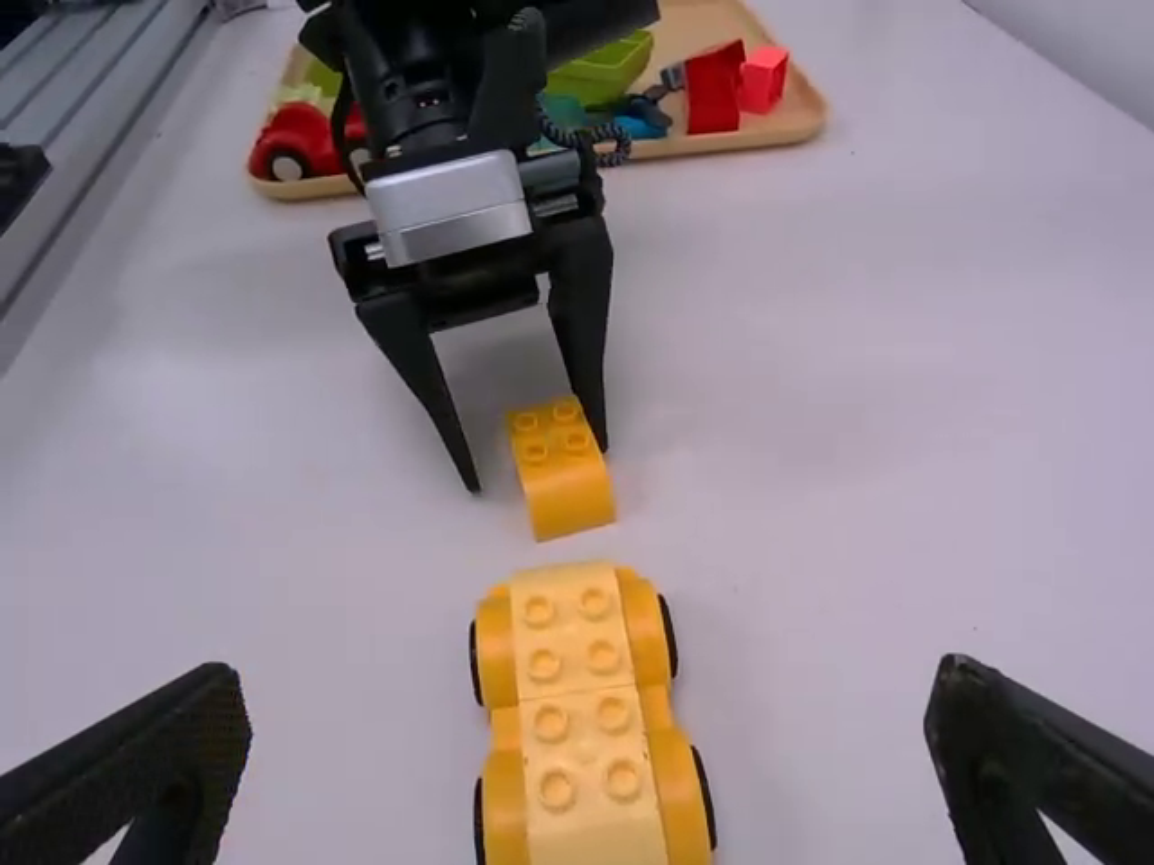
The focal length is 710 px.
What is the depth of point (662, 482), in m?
0.281
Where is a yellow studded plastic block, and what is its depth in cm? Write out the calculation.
Location: (563, 473)
Endpoints: (545, 406), (578, 530)
Span in the image = √((578 - 545)² + (530 - 406)²) = 128 px
True span ≈ 5.1 cm
Depth = focal length · true span / span in the image = 710 · 5.1 / 128 = 28.3 cm
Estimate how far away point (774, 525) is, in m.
0.264
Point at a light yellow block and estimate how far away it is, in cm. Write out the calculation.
Location: (570, 640)
Endpoints: (513, 638), (622, 620)
Span in the image = √((622 - 513)² + (638 - 620)²) = 110 px
True span ≈ 3.1 cm
Depth = focal length · true span / span in the image = 710 · 3.1 / 110 = 20.0 cm
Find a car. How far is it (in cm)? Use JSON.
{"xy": [590, 775], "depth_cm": 17.3}
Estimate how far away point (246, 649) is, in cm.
24.3
